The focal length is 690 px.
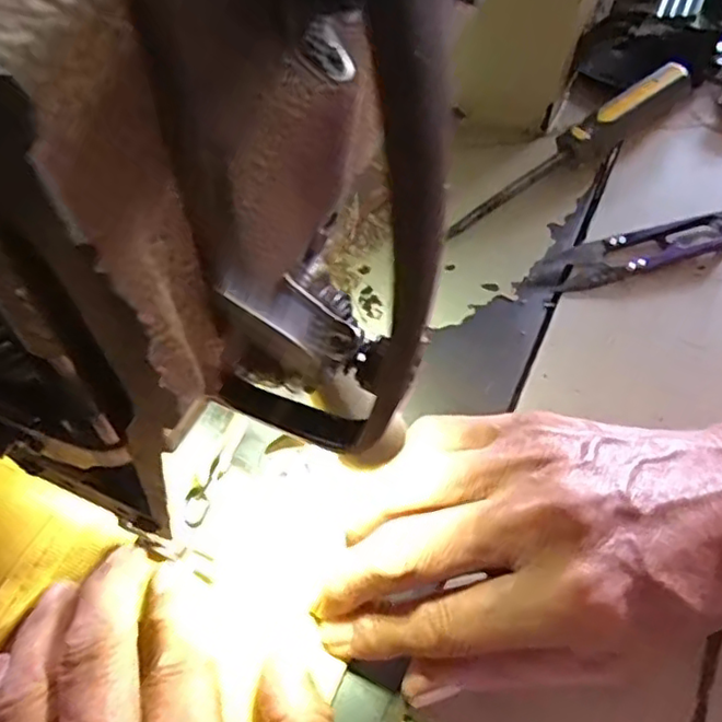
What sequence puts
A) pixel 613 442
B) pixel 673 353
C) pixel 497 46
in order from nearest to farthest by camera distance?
1. pixel 613 442
2. pixel 673 353
3. pixel 497 46

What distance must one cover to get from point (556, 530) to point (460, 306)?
139 mm

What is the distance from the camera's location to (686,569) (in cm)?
19.3

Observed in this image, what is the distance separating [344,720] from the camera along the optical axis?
0.223 m

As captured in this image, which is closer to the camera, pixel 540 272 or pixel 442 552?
pixel 442 552

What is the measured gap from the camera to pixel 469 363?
0.985 ft

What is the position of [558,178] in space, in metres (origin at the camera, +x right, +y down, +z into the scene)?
(0.099, -0.092, 0.347)

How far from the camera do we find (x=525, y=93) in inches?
14.14

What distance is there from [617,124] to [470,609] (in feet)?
0.881

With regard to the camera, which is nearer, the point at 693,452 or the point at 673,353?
the point at 693,452

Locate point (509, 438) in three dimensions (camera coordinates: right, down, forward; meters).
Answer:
(0.047, 0.025, 0.220)

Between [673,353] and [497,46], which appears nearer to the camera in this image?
[673,353]

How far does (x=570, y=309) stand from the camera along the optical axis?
309 mm

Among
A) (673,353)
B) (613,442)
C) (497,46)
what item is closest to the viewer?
(613,442)

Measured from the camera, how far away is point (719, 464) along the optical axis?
21.7 cm

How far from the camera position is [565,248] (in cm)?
32.8

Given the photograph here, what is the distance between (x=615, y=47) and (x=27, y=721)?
413 millimetres

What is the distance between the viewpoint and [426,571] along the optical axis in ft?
0.646

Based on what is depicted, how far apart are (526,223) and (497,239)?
2.0cm

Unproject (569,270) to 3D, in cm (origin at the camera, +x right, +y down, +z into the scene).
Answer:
(9.7, -4.2, 32.0)

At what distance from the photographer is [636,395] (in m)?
0.289

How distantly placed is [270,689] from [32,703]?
0.065 metres
